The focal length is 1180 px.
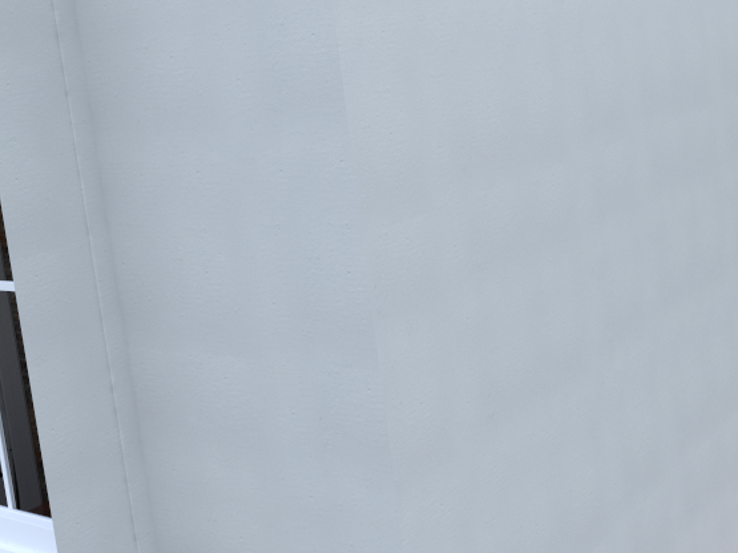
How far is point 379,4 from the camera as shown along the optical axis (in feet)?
7.14

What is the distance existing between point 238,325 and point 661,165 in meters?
1.40

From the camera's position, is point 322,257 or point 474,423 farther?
point 474,423

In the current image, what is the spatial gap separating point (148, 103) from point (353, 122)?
1.71ft

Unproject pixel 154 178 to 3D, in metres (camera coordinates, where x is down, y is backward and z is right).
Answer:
(-0.20, -2.45, -0.45)

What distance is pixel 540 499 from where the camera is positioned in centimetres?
271

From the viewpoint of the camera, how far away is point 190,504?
8.63 feet

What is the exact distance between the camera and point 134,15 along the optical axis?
237 cm

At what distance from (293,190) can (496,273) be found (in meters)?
0.54

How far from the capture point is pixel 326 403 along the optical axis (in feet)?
7.59

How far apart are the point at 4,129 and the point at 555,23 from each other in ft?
4.16

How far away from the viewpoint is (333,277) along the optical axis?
7.30ft

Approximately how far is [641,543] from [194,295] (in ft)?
4.65

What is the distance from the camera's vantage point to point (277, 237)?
2.28 m

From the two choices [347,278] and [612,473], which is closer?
[347,278]

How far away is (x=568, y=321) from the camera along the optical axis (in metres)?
2.80

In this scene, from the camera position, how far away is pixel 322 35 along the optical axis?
2.10 metres

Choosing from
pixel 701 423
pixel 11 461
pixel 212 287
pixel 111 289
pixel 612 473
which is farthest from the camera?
pixel 11 461

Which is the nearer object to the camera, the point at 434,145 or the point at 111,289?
the point at 434,145

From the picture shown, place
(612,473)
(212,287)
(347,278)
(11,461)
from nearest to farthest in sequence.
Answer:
1. (347,278)
2. (212,287)
3. (612,473)
4. (11,461)

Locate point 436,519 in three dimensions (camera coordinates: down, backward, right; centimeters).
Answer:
(47, -238, 13)

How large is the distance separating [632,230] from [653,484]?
2.23 feet

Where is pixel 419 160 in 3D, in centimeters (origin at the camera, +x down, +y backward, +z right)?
(-23, -230, 10)
